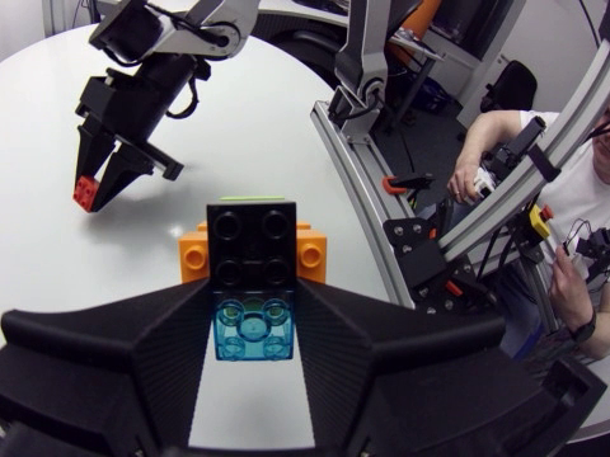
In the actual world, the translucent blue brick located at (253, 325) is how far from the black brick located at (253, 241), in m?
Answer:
0.033 m
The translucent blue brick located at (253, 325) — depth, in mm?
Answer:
107 mm
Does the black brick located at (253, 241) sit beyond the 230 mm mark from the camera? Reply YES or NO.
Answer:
NO
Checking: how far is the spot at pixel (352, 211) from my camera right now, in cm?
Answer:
43.6 cm
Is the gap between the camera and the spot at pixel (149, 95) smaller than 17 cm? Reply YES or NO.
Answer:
NO
